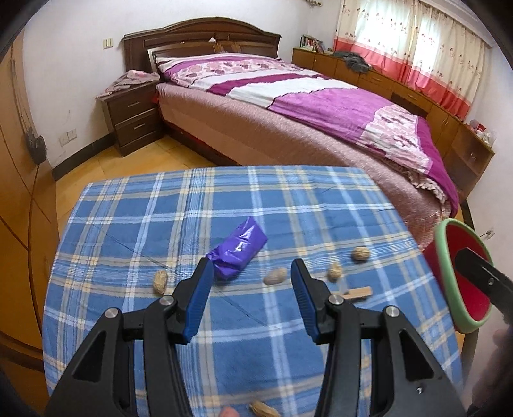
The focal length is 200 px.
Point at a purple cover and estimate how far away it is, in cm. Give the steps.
Position in the image: (237, 249)
Edges: (227, 237), (248, 261)
Size in the image = √((248 - 227)² + (261 - 237)²) = 32 px
Actual size ≈ 3.4 cm
Distance = focal length × actual size / size in the image = 200 × 3.4 / 32 = 21.2 cm
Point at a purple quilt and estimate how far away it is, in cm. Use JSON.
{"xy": [351, 105], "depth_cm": 94.4}
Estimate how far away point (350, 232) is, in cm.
25.4
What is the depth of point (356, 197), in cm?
30.8
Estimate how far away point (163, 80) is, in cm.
120.1
